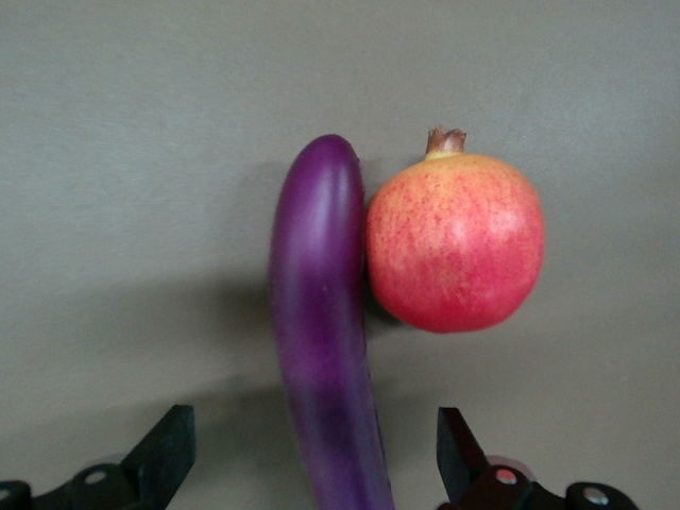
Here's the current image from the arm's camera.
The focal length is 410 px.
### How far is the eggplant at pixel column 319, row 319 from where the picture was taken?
168 mm.

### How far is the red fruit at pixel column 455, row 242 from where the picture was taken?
149 mm.

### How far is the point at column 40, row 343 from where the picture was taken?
165 mm.

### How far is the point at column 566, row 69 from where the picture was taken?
234 mm.

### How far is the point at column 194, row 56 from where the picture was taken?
177 mm.

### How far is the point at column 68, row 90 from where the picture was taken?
164 mm.

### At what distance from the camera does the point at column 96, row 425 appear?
173 mm.

